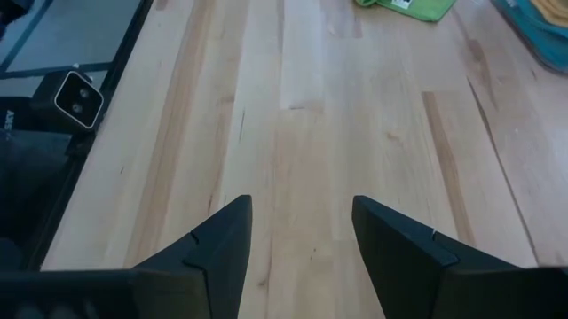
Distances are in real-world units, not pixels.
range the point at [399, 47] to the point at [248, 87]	16.1 cm
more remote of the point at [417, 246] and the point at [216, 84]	the point at [216, 84]
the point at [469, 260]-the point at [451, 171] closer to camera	the point at [469, 260]
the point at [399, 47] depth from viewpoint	29.4 cm
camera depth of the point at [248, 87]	29.4 cm
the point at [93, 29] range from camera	38.9 cm
